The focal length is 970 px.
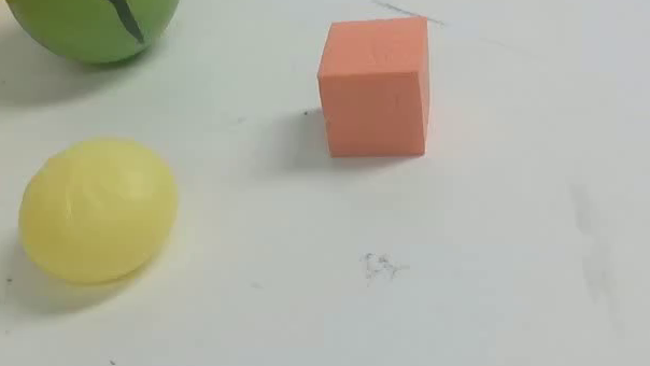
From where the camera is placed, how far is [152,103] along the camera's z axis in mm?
413

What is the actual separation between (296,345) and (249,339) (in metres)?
0.016

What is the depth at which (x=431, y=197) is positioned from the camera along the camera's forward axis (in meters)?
0.338

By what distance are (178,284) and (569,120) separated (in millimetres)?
149

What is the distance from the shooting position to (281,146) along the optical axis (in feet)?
1.229

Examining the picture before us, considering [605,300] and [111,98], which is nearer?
[605,300]

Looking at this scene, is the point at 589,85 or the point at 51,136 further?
the point at 51,136

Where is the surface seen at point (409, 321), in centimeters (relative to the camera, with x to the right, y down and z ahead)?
(2.6, 4.2, 29.6)

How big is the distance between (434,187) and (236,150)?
81 millimetres

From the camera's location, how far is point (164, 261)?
0.336m

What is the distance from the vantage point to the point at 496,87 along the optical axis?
0.380m

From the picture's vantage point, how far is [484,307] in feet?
0.972

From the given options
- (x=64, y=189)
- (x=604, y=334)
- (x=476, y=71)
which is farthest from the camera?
(x=476, y=71)

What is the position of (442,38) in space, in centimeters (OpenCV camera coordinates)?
(4.7, -5.8, 41.0)

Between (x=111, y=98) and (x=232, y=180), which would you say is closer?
(x=232, y=180)

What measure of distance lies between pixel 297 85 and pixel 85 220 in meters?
0.125

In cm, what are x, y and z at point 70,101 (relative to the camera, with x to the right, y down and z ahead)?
(-11.1, -3.6, 42.4)

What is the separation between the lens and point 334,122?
35.3cm

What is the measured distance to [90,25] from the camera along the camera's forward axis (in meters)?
0.396

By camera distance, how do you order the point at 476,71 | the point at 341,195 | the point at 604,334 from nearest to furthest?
1. the point at 604,334
2. the point at 341,195
3. the point at 476,71

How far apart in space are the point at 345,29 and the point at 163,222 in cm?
9.8

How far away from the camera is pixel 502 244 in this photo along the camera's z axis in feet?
1.035

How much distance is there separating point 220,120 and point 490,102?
4.15 inches
